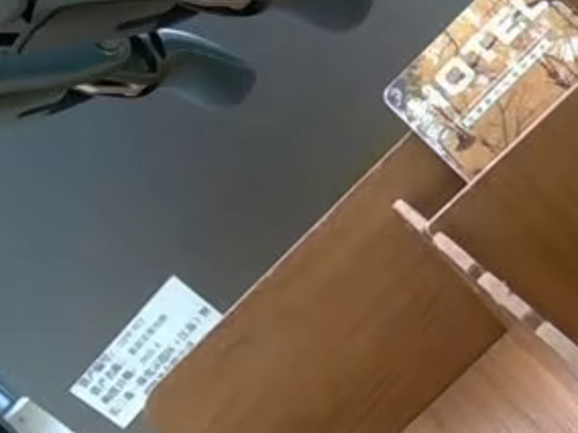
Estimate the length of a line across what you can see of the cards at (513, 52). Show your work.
Actual size ≈ 5.2 cm
Edge pixels: (425, 141), (563, 3)
Size in the image = sqrt((563 - 425)^2 + (141 - 3)^2) = 195 px
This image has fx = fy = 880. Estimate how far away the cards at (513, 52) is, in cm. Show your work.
Distance from the camera = focal length * actual size / size in the image = 880 * 5.2 / 195 = 23.5 cm
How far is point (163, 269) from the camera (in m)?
0.352
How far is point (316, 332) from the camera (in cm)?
24.8
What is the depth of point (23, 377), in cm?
34.9
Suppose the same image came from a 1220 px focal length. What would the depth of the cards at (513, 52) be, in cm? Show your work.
Distance from the camera = focal length * actual size / size in the image = 1220 * 5.2 / 195 = 32.5 cm
